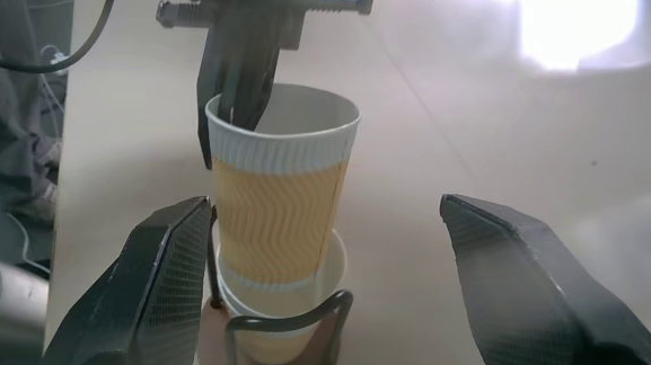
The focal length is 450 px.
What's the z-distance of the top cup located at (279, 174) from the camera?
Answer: 18 centimeters.
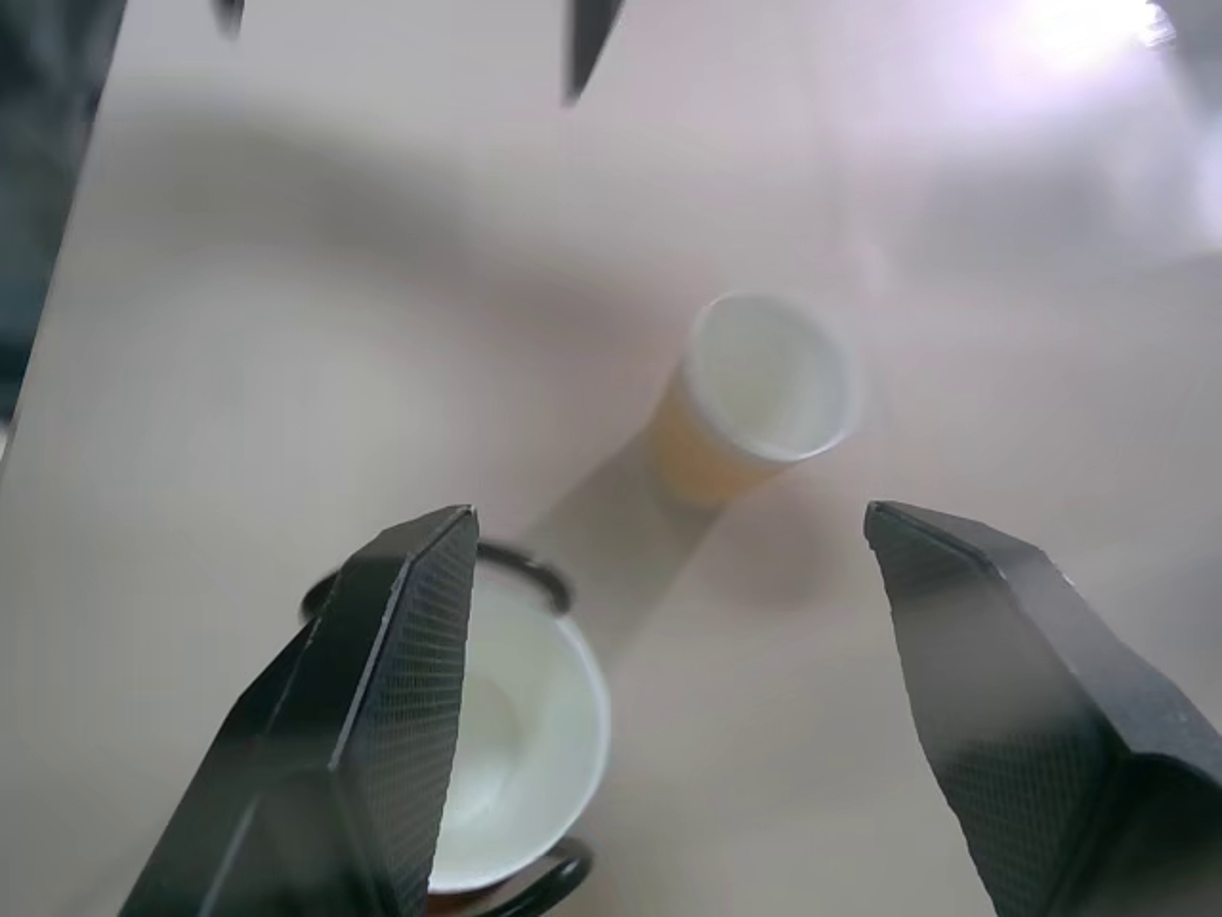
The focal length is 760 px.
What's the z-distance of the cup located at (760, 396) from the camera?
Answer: 33 centimeters.
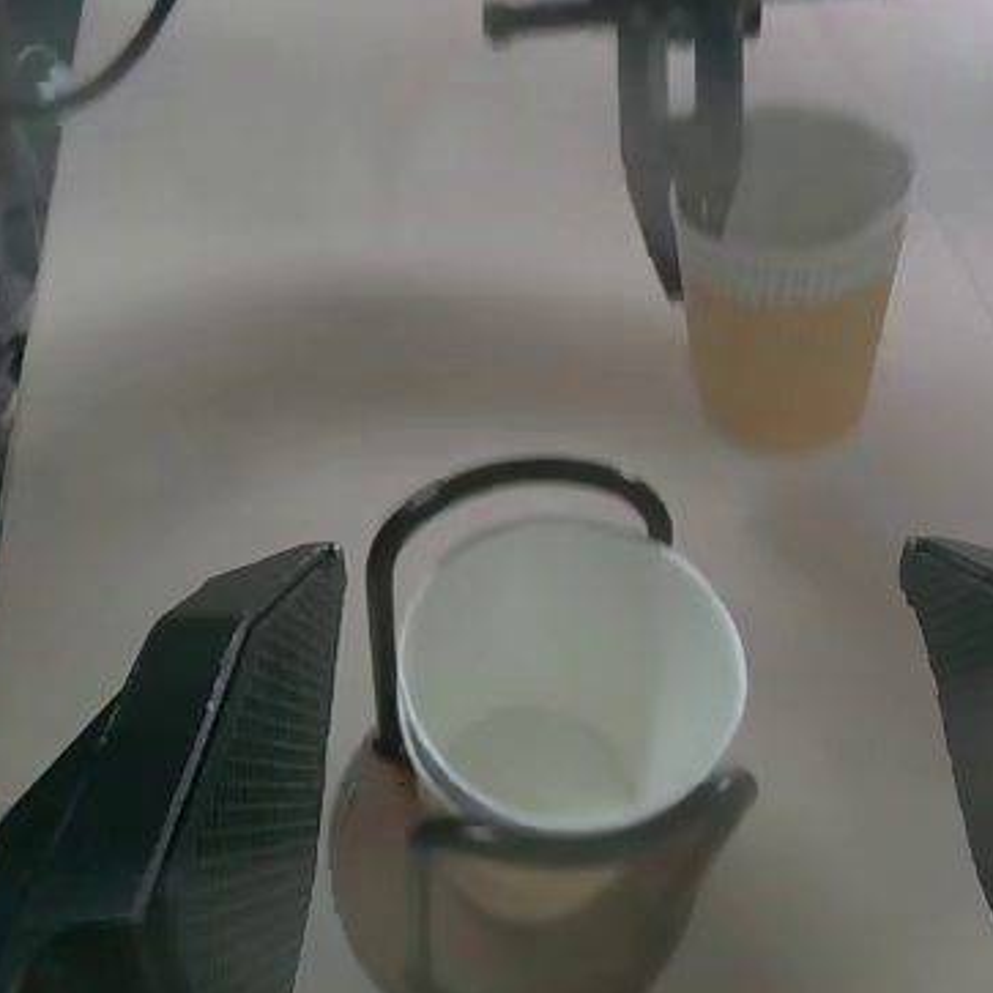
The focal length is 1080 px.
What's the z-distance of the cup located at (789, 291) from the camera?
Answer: 29 centimeters.
